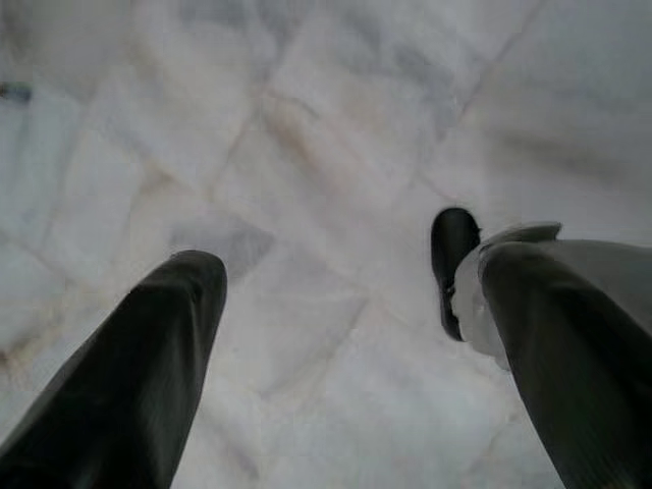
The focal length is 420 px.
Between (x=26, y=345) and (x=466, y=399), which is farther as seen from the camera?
(x=26, y=345)

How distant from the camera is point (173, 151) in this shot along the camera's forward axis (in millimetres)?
675

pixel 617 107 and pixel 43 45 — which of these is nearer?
pixel 617 107

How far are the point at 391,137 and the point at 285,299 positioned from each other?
0.300 m

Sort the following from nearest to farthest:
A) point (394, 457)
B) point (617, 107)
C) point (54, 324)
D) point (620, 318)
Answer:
1. point (620, 318)
2. point (617, 107)
3. point (394, 457)
4. point (54, 324)

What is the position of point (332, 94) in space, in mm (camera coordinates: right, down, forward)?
(5, -227, 628)

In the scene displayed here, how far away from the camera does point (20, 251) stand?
746 mm

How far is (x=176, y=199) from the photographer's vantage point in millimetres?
678

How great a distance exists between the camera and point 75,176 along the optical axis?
715 millimetres

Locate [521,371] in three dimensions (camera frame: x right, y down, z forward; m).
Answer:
(0.041, 0.027, 0.088)

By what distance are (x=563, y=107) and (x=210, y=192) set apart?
538mm

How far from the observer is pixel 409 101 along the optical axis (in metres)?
0.610

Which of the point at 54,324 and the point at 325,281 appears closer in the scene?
the point at 325,281

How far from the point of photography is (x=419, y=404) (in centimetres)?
64.3

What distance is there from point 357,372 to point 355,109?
0.407 meters

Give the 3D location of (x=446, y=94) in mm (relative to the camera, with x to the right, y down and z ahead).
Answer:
(170, -218, 600)

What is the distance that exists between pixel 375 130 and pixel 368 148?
28 mm

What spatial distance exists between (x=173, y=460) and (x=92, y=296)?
2.482ft

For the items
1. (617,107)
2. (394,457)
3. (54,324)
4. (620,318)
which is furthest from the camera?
(54,324)

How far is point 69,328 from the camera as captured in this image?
2.417 ft

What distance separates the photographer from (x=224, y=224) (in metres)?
0.669

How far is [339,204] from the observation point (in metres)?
0.637
